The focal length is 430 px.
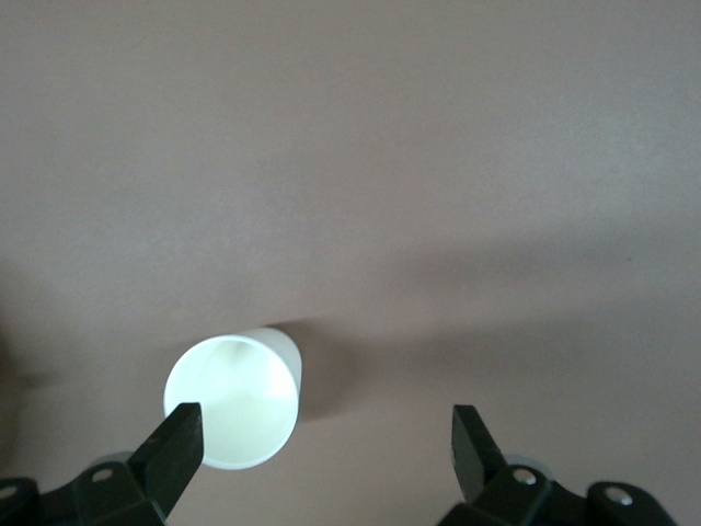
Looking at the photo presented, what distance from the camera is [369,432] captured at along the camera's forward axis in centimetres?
32.4

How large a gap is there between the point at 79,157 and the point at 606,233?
400 millimetres

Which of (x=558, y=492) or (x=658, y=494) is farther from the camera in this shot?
(x=658, y=494)

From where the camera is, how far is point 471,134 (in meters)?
0.312

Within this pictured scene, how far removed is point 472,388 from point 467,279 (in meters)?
0.082

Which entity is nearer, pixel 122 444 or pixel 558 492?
pixel 558 492

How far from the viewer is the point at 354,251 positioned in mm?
318

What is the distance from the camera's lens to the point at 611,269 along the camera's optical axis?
314 millimetres

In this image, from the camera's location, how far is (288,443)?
32.6cm

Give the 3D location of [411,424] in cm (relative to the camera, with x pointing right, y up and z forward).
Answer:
(4.4, -11.9, 32.3)

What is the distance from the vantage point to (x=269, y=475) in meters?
0.328

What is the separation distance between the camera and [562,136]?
31.1 cm

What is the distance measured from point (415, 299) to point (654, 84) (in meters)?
0.234

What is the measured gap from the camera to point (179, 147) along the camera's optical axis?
317 millimetres

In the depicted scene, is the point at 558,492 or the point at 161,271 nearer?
the point at 558,492

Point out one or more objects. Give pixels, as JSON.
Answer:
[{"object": "cup", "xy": [232, 400]}]

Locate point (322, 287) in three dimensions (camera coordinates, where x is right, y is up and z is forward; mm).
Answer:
(-24, -15, 320)

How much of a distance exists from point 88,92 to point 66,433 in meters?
0.263
